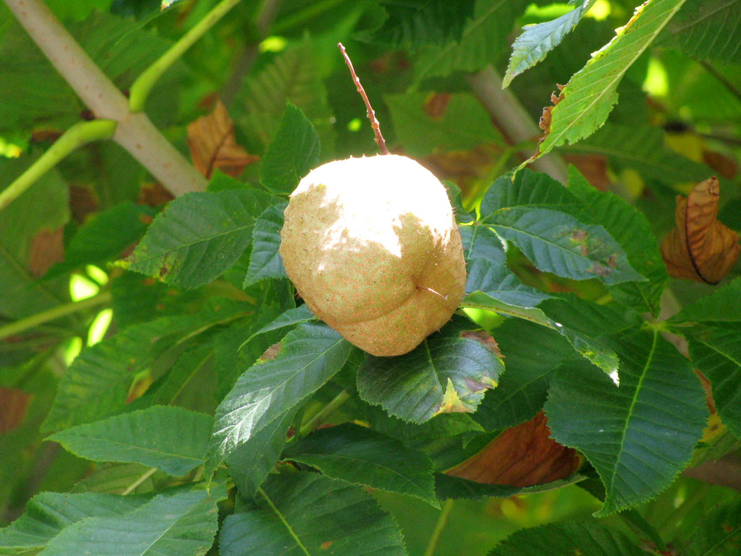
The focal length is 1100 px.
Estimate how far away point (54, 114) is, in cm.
45.5
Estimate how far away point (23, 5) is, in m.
0.408
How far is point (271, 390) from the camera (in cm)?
28.5
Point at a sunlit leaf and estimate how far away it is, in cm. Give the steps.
Pixel: (631, 417)
Endpoints: (618, 510), (638, 331)
Size in pixels = √((638 − 618)² + (510 − 331)²) = 180 px
True size ≈ 5.0 cm
Distance from the camera = focal length × true size / size in pixels = 1100 × 5.0 / 180 = 30.6 cm
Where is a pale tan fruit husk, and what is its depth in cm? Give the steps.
Pixel: (375, 251)
Endpoints: (331, 162), (419, 342)
Size in pixels = √((419 − 331)² + (342 − 162)²) = 200 px
True size ≈ 4.9 cm
Distance from the camera = focal length × true size / size in pixels = 1100 × 4.9 / 200 = 26.9 cm
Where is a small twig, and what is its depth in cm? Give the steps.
Pixel: (367, 102)
Endpoints: (340, 42), (386, 153)
Size in pixels = √((386 − 340)² + (153 − 42)²) = 120 px
True size ≈ 3.2 cm
Distance from the camera = focal length × true size / size in pixels = 1100 × 3.2 / 120 = 29.3 cm
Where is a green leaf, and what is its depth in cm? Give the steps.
Pixel: (122, 365)
Endpoints: (41, 426), (243, 304)
Size in pixels = √((243 − 41)² + (426 − 304)²) = 236 px
True size ≈ 9.0 cm
Distance from the camera = focal length × true size / size in pixels = 1100 × 9.0 / 236 = 41.9 cm
